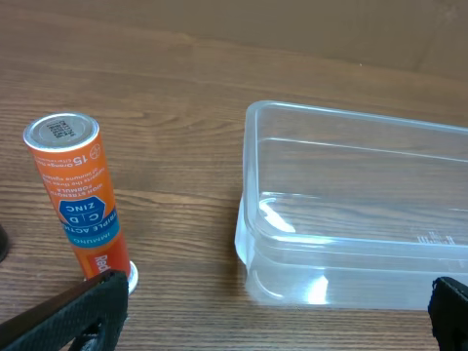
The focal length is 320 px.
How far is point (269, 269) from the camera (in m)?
0.197
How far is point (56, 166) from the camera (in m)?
0.130
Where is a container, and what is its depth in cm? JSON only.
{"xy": [384, 196], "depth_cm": 32.4}
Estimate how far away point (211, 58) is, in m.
0.499
